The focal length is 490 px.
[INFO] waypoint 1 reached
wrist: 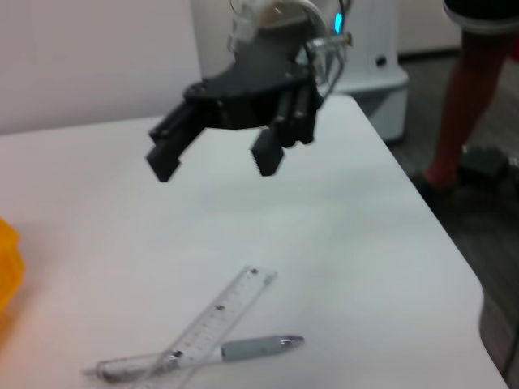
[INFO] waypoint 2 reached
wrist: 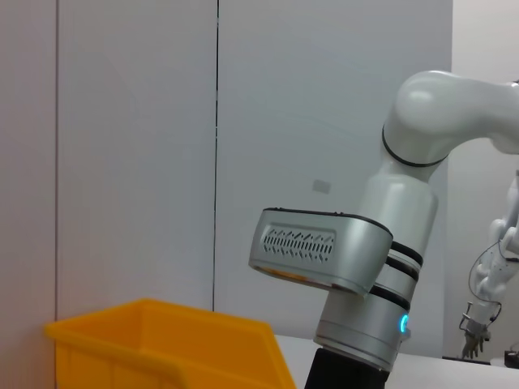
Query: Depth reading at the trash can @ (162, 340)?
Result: approx. 0.587 metres
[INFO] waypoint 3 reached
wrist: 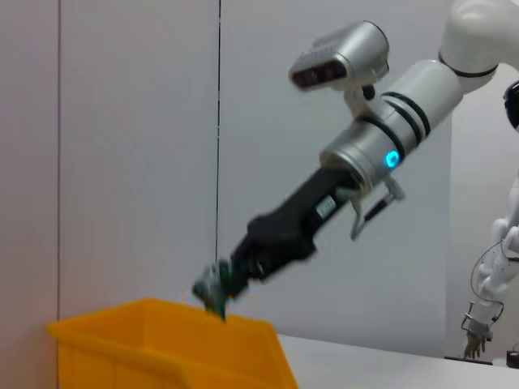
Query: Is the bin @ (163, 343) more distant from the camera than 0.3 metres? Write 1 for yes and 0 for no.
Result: 1
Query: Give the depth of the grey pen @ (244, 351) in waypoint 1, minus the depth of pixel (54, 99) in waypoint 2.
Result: -0.195 metres
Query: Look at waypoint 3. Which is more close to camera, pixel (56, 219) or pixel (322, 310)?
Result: pixel (56, 219)
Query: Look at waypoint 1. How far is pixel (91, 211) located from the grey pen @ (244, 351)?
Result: approx. 0.252 metres
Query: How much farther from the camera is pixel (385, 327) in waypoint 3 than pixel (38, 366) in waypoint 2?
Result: 0.310 metres
